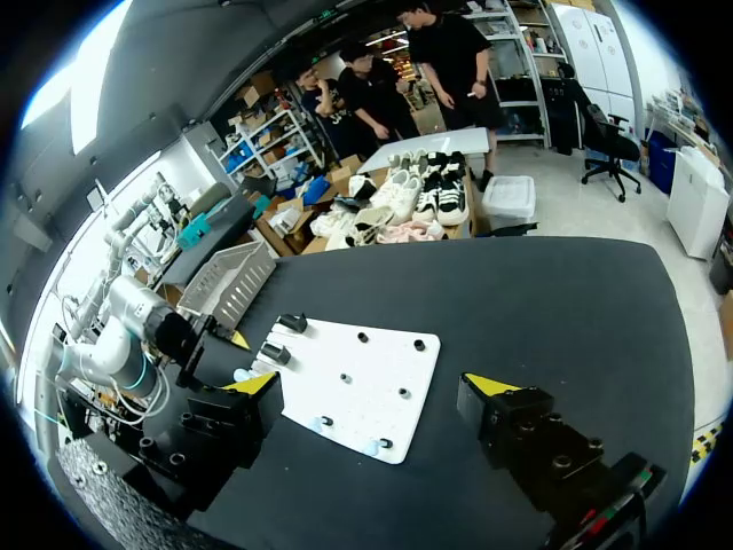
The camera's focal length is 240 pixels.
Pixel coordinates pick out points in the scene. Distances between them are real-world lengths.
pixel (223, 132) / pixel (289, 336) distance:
538.8 cm
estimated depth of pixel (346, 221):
102.6 cm
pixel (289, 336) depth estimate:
38.8 cm
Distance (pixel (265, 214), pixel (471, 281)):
238.6 cm
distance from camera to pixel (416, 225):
76.4 cm
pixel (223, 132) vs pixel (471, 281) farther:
pixel (223, 132)
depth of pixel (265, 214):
222.8 cm
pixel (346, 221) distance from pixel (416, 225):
37.6 cm
